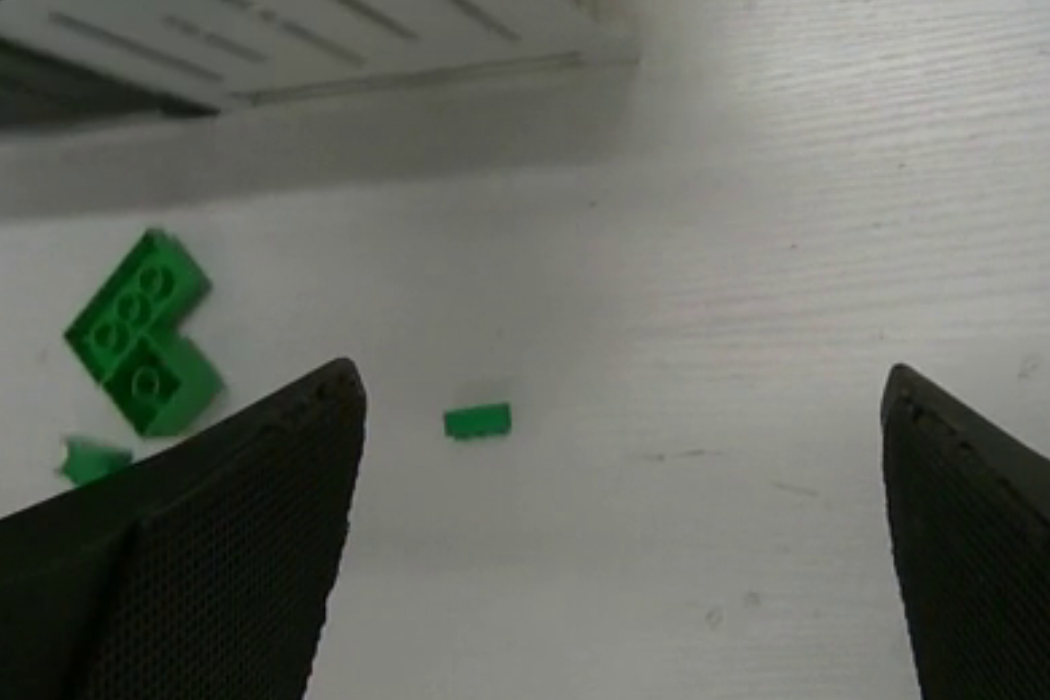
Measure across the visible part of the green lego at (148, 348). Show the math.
True span: about 5.7 cm
Endpoints: (106, 391), (208, 289)
Span in the image = sqrt((208 - 106)^2 + (391 - 289)^2) = 144 px
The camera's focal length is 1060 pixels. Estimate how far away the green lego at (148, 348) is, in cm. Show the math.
Depth = focal length * true span / span in the image = 1060 * 5.7 / 144 = 42.0 cm
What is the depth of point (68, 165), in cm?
46.8
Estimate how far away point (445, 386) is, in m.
0.40
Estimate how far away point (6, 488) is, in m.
0.46
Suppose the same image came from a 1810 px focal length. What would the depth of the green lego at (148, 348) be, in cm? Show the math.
Depth = focal length * true span / span in the image = 1810 * 5.7 / 144 = 71.6 cm
